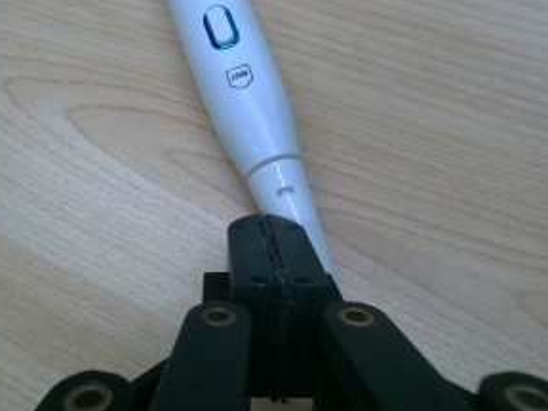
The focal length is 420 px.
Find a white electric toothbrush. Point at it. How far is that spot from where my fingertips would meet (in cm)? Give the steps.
Where the fingertips would meet: at (260, 246), depth ≈ 11.2 cm
White electric toothbrush: at (229, 56), depth ≈ 12.3 cm
Forward = object depth - fingertip depth = 12.3 - 11.2 = 1.1 cm
Right of the fingertips ≈ -0.8 cm
Down from the fingertips ≈ -5.6 cm
Total distance = sqrt(forward^2 + right^2 + down^2) = sqrt(1.1^2 + (-0.8)^2 + (-5.6)^2) = 5.8 cm
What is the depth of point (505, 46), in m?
0.137
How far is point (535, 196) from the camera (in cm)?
12.0
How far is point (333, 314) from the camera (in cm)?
7.1
